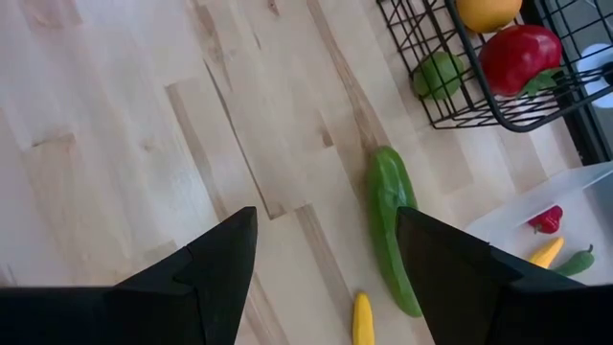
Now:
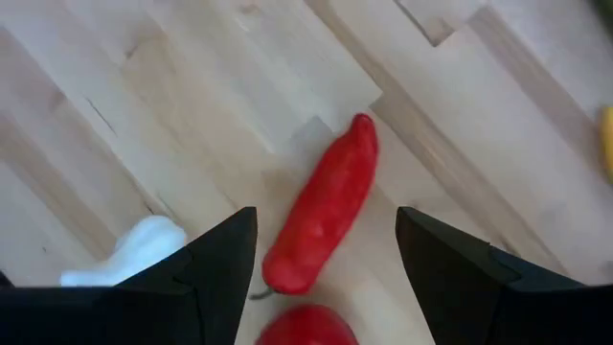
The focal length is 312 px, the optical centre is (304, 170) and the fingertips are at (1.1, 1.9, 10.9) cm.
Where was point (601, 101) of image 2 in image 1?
[358, 285]
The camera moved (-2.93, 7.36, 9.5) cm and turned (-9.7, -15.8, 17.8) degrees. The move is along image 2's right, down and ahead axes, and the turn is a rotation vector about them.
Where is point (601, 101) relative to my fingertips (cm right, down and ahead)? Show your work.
Same point in image 1: (358, 285)
Lens distortion: small
With the camera's turn undone = (358, 285) rotated by (9.7, 15.8, -17.8) degrees = (476, 200)
Parallax in x = 476 - 601 = -125 px
Pixels from centre = 476 - 304 = 172 px
Depth = (focal length · move right - pixels from centre · move ahead) / parallax = (312 · (-2.93) - 172 · 9.5) / (-125) = (-914.16 - 1634) / (-125) = -2548.16 / (-125) = 20.4 cm
Right of the camera ≈ 19.8 cm
Down from the camera ≈ -4.6 cm
From the fingertips = (right, down, depth) - fingertips = (19.8, -4.6, 20.4) - (1.1, 1.9, 10.9) = (18.7, -6.5, 9.5) cm
Between the fingers? no
